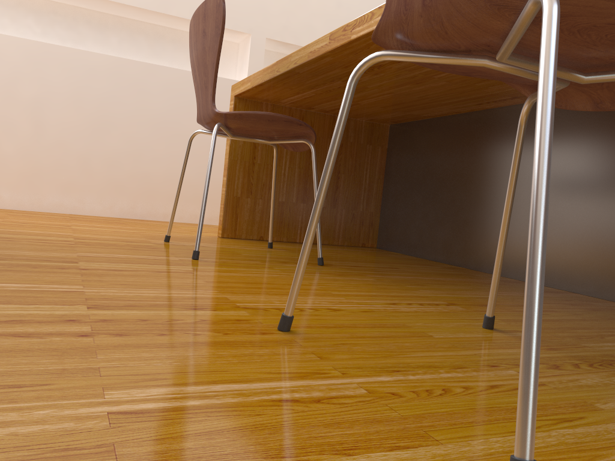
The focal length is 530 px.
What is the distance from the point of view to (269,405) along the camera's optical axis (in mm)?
452

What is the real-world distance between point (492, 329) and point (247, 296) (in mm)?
413

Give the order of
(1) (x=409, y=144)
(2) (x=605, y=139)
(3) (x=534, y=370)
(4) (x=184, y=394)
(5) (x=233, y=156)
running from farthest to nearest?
(1) (x=409, y=144) → (5) (x=233, y=156) → (2) (x=605, y=139) → (4) (x=184, y=394) → (3) (x=534, y=370)

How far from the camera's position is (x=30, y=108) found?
2486 millimetres

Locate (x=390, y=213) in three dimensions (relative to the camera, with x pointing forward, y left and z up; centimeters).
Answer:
(233, -36, 7)

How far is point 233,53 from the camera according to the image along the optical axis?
3.08 metres

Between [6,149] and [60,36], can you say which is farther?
[60,36]

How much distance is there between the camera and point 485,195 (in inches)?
71.5

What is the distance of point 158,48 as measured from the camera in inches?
114

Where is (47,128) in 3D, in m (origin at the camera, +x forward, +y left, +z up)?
(2.52, 1.23, 0.49)

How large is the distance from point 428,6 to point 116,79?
7.87 feet

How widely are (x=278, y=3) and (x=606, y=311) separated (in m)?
2.41

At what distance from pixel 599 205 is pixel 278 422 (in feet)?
4.30

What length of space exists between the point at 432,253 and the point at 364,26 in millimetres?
1083

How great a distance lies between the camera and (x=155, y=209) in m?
2.77

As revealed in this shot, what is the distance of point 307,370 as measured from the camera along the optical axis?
1.83 ft

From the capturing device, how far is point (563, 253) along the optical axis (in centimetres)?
152

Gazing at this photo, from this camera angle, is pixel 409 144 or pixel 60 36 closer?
pixel 409 144

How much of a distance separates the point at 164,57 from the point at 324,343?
2.63m

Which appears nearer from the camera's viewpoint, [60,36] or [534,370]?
[534,370]

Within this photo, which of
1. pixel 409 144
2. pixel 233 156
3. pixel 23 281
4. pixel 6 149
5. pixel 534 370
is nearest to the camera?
pixel 534 370

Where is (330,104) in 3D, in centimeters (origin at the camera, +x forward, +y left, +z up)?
(204, -9, 48)

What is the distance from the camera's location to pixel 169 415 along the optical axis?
41 cm
